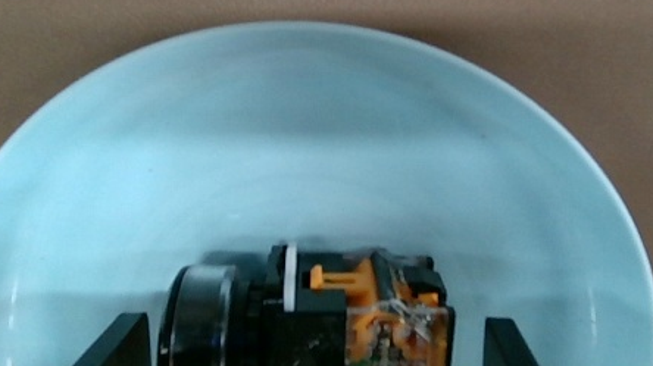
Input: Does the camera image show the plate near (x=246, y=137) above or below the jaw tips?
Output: Above
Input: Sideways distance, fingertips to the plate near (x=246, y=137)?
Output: Left by 1.8 centimeters
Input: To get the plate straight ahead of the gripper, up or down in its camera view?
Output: Up
